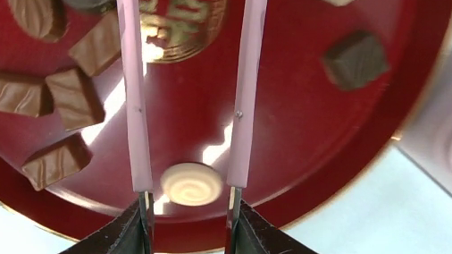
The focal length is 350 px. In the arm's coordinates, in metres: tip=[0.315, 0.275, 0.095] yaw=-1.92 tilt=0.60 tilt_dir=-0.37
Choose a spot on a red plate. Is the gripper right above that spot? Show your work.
Red plate: at (278, 140)
Spot straight below the gripper: (189, 152)
Error right in the picture ≈ 0.056 m
Error up in the picture ≈ 0.007 m
Picture right, in the arm's axes = (cos(yaw), sin(yaw)) = (cos(-1.92), sin(-1.92)) = (-0.342, -0.940)
Picture up, in the arm's axes = (-sin(yaw), cos(yaw)) = (0.940, -0.342)
Move = error right × picture right + error up × picture up = 0.056 × (-0.342, -0.940) + 0.007 × (0.940, -0.342) = (-0.013, -0.055) m
Target = tip + move = (0.315, 0.275) + (-0.013, -0.055) = (0.302, 0.220) m
Distance to move = √((-0.013)² + (-0.055)²) = 0.057 m
Lined up (within 0.02 m)? 0.057 ≥ 0.02, so no
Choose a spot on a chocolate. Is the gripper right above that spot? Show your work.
Chocolate: at (193, 183)
Spot straight below the gripper: (189, 152)
Error right in the picture ≈ 0.002 m
Error up in the picture ≈ -0.016 m
Picture right, in the arm's axes = (cos(yaw), sin(yaw)) = (cos(-1.92), sin(-1.92)) = (-0.342, -0.940)
Picture up, in the arm's axes = (-sin(yaw), cos(yaw)) = (0.940, -0.342)
Move = error right × picture right + error up × picture up = 0.002 × (-0.342, -0.940) + (-0.016) × (0.940, -0.342) = (-0.016, 0.004) m
Target = tip + move = (0.315, 0.275) + (-0.016, 0.004) = (0.299, 0.279) m
Distance to move = √((-0.016)² + 0.004²) = 0.016 m
Lined up (within 0.02 m)? 0.016 < 0.02, so yes
